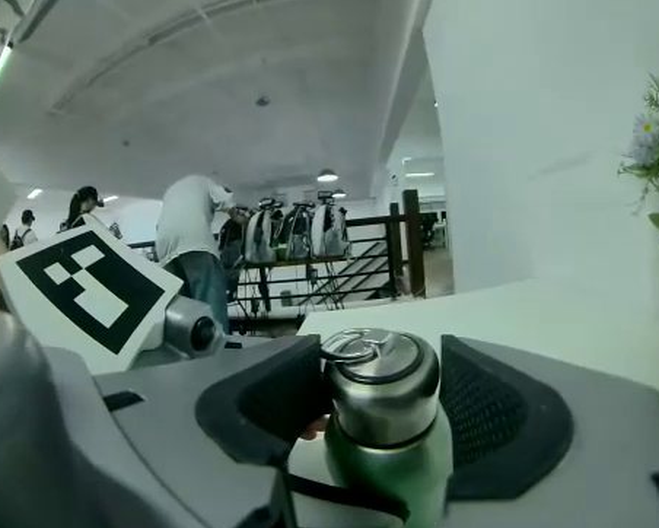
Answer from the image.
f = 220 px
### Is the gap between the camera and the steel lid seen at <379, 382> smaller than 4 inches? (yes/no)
yes

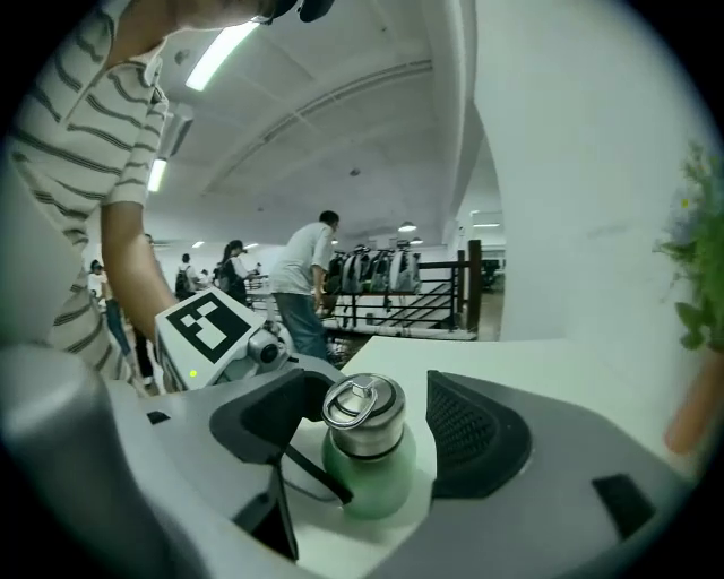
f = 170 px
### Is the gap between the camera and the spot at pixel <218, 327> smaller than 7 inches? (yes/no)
yes

